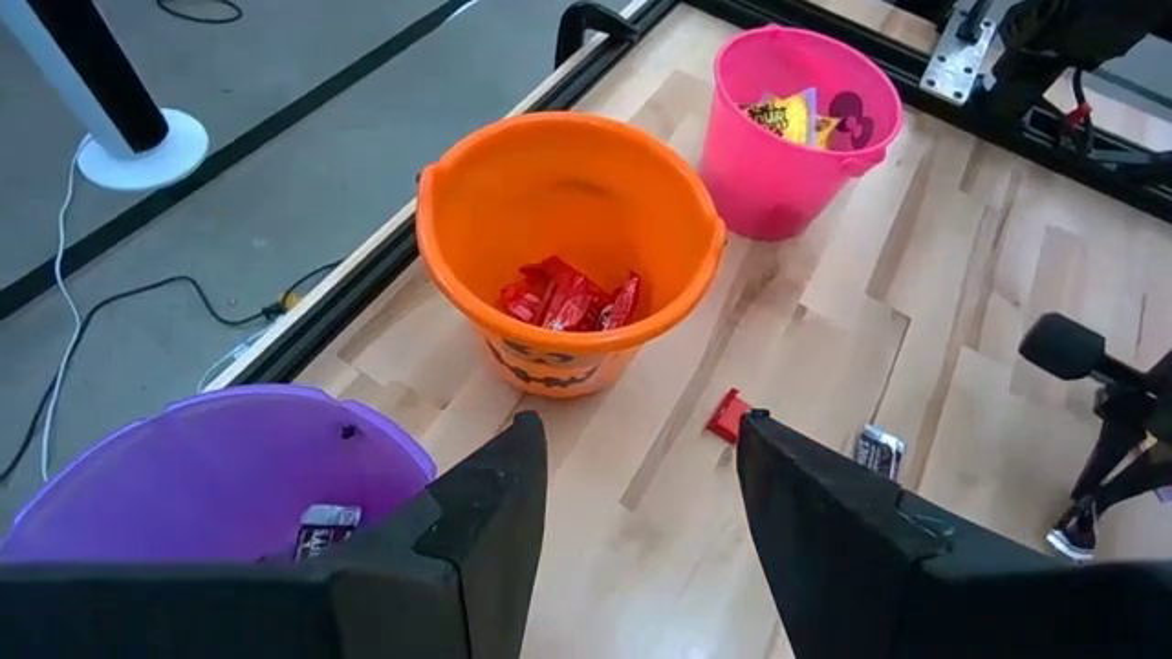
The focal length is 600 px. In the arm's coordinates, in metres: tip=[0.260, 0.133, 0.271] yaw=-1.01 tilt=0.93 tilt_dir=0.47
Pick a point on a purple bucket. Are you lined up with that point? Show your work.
Purple bucket: at (193, 487)
Going straight down, the gripper lands at: (557, 627)
Gap right in the image ≈ -0.179 m
Gap up in the image ≈ 0.046 m
Image right, in the arm's axes = (cos(yaw), sin(yaw)) = (cos(-1.01), sin(-1.01)) = (0.532, -0.847)
Image up, in the arm's axes = (-sin(yaw), cos(yaw)) = (0.847, 0.532)
Move = gap right × image right + gap up × image up = -0.179 × (0.532, -0.847) + 0.046 × (0.847, 0.532) = (-0.056, 0.176) m
New position = tip + move = (0.260, 0.133) + (-0.056, 0.176) = (0.204, 0.309) m
Distance to move = √((-0.056)² + 0.176²) = 0.185 m
Lined up (within 0.02 m)? 0.185 ≥ 0.02, so no
